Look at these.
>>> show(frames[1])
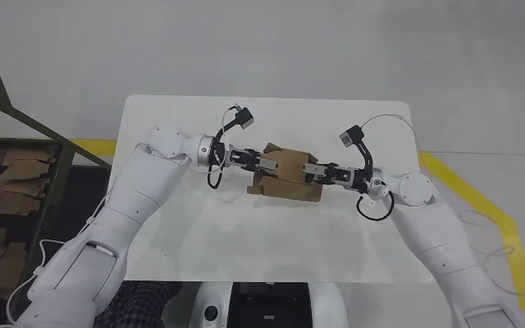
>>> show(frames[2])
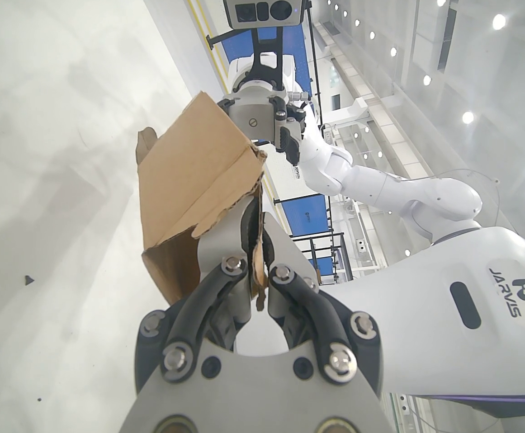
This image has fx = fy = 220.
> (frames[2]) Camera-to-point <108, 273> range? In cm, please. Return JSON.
{"answer_cm": 24.4}
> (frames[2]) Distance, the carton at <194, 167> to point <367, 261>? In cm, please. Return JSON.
{"answer_cm": 579.2}
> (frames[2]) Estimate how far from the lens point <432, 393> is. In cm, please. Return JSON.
{"answer_cm": 32.3}
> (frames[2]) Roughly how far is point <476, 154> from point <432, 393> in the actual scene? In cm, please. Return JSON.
{"answer_cm": 491.5}
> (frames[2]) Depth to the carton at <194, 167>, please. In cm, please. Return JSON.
{"answer_cm": 11.7}
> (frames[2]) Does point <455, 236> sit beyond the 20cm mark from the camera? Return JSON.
{"answer": true}
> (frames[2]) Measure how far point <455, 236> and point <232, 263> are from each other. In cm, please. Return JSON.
{"answer_cm": 50.3}
